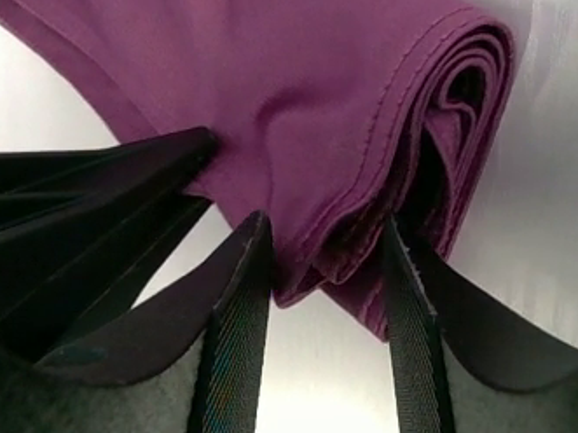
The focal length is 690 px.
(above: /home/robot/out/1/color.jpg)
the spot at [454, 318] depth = 9 cm.
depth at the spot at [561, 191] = 14 cm.
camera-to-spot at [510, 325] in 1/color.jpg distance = 9 cm.
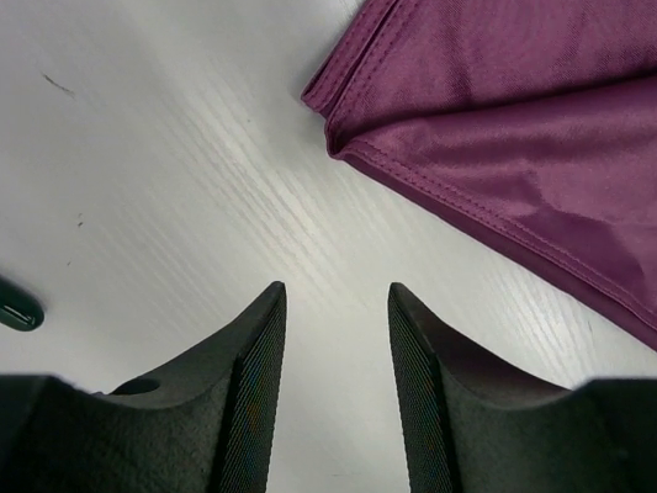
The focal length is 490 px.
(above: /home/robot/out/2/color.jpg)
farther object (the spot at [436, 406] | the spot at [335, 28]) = The spot at [335, 28].
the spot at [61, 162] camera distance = 18 cm.
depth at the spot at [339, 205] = 20 cm.
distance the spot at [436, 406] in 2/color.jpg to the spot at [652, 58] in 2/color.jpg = 17 cm.
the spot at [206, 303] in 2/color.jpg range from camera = 22 cm.
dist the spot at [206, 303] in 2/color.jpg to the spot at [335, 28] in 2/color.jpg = 13 cm.
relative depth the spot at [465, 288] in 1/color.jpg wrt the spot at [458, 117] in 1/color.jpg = -3 cm.
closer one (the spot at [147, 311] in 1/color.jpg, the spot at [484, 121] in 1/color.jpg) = The spot at [147, 311] in 1/color.jpg.
